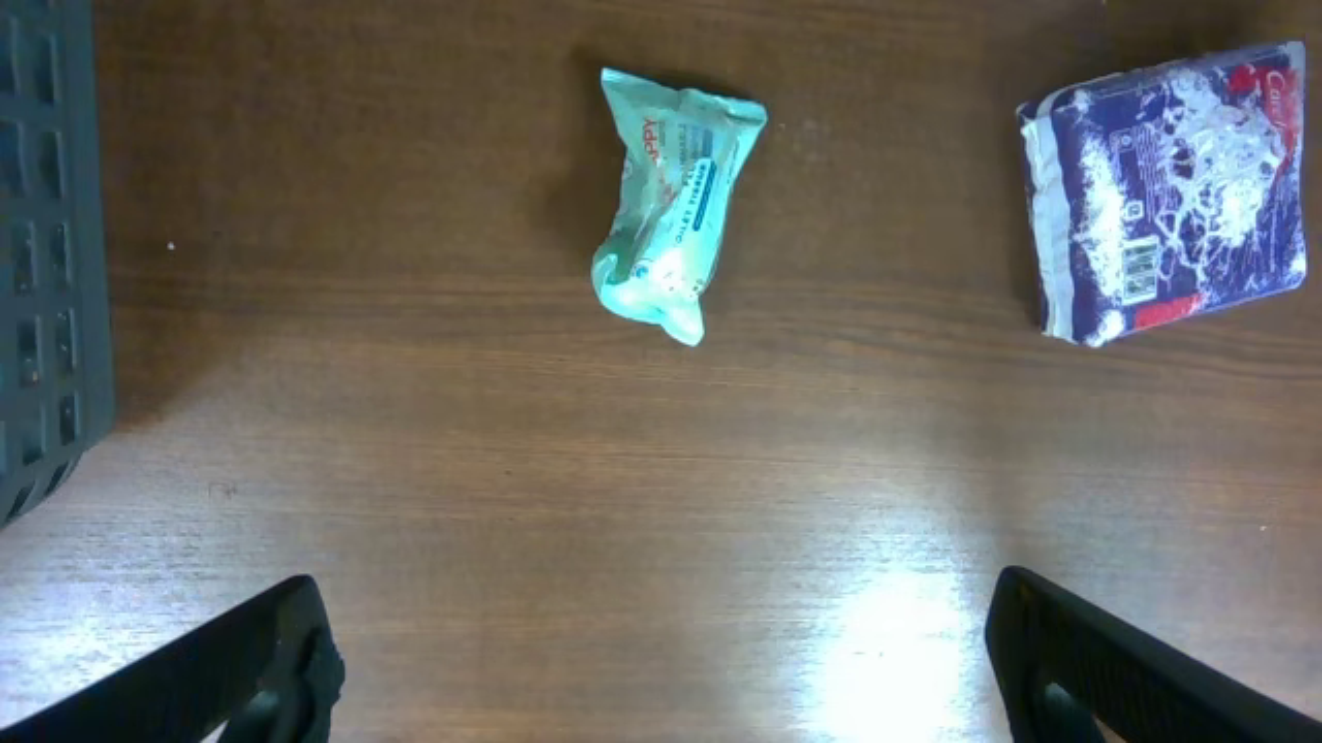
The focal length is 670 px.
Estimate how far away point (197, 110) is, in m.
0.32
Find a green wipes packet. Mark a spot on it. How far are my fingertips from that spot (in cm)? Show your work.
Where the fingertips would meet: pixel (655, 610), depth ≈ 9.5 cm
Green wipes packet: pixel (686, 131), depth ≈ 31.2 cm
Forward = object depth - fingertip depth = 31.2 - 9.5 = 21.7 cm
Right of the fingertips ≈ 1.2 cm
Down from the fingertips ≈ -14.7 cm
Total distance = sqrt(forward^2 + right^2 + down^2) = sqrt(21.7^2 + 1.2^2 + (-14.7)^2) = 26.2 cm
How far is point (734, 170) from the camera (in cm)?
32.5
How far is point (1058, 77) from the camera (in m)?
0.37
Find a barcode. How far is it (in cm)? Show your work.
Location: (1141, 254)
Edges: (1141, 242), (1141, 302)
Span in pixels = 302 - 242 = 60 px
Actual span ≈ 3.0 cm
Depth = focal length * actual span / span in pixels = 670 * 3.0 / 60 = 33.5 cm
